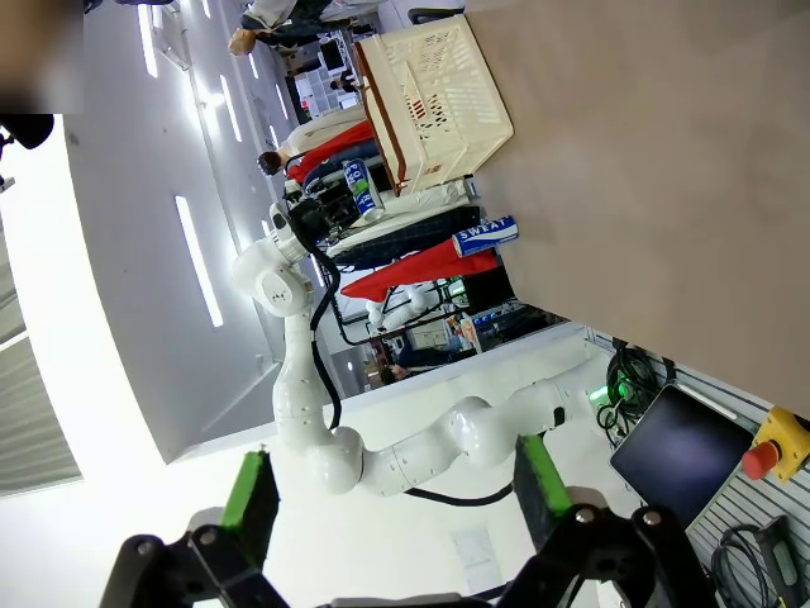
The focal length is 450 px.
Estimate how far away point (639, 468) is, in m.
0.65
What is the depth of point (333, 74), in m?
6.65
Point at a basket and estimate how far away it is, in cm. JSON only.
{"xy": [437, 89], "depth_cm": 70.1}
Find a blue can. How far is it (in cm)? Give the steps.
Position in the image: (487, 236)
Opposite edges: (454, 247), (515, 225)
Size in the image = sqrt((515 - 454)^2 + (247 - 225)^2) = 65 px
Real size ≈ 13.7 cm
Depth = focal length * real size / size in the image = 450 * 13.7 / 65 = 94.8 cm
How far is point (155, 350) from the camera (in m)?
2.40
